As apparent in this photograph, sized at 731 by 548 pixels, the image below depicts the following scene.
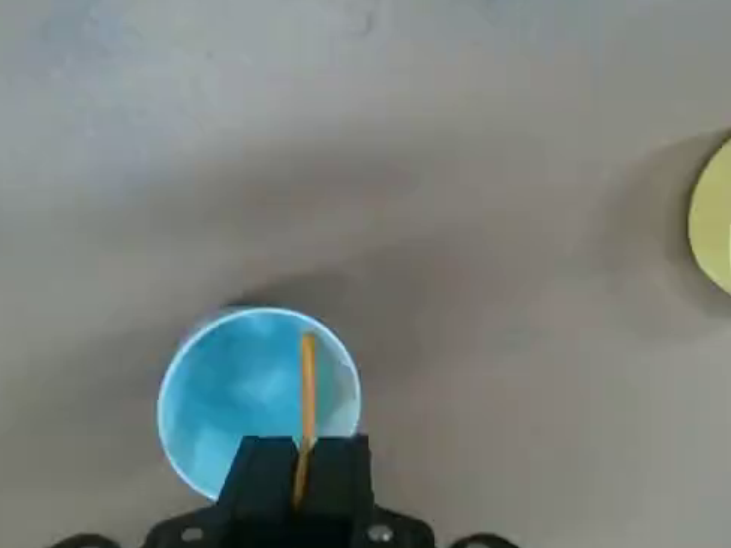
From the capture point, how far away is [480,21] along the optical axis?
27.6 centimetres

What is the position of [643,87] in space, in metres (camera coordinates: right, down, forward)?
(0.141, -0.095, 0.301)

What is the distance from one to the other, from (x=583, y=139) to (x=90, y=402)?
0.284 m

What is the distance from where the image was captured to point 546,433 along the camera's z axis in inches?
13.60

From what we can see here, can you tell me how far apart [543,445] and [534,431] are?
12 mm

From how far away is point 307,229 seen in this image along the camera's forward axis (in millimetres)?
285

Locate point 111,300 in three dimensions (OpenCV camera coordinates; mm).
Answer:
(-123, 13, 275)

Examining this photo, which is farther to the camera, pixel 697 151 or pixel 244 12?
pixel 697 151

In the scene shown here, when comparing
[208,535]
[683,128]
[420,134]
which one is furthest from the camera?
[683,128]

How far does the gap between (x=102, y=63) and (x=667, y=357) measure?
1.118ft

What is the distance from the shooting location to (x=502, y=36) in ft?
0.918

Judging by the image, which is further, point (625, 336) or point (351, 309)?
point (625, 336)

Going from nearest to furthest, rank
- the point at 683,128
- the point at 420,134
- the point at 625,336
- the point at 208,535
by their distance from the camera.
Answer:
the point at 208,535
the point at 420,134
the point at 683,128
the point at 625,336

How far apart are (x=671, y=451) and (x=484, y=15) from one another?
0.940ft

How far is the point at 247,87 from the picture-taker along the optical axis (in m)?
0.263

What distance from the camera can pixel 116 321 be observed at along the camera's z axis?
27.8 centimetres

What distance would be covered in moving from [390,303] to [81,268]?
15.2 cm

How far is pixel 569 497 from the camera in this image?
0.363m

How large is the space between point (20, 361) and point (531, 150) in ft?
0.899

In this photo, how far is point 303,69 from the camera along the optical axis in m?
0.266

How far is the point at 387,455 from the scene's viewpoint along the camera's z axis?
328 mm

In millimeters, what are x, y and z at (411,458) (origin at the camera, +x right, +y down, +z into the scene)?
(26, 107, 332)

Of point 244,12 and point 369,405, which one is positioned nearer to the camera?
point 244,12
